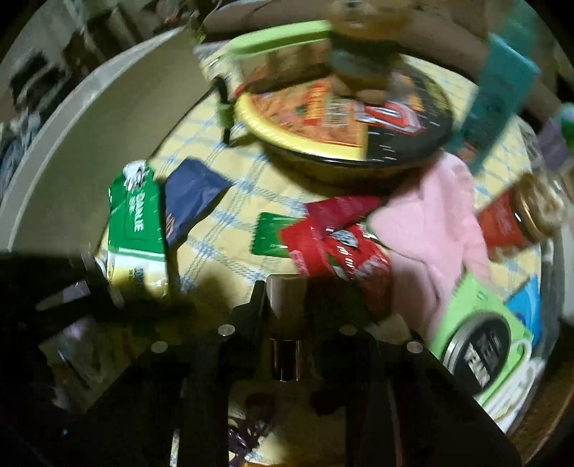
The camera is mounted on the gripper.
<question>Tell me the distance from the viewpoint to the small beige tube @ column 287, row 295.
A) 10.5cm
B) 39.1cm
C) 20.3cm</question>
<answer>A)</answer>
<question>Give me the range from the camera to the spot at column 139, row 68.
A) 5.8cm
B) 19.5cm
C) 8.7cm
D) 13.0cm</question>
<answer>D)</answer>
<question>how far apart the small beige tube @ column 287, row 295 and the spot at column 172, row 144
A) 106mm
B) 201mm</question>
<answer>B)</answer>
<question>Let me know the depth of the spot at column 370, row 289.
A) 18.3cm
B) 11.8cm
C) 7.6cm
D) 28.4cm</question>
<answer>B)</answer>
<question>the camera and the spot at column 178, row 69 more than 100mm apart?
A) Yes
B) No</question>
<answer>A)</answer>
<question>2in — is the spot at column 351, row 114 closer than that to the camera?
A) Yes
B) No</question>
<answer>B)</answer>
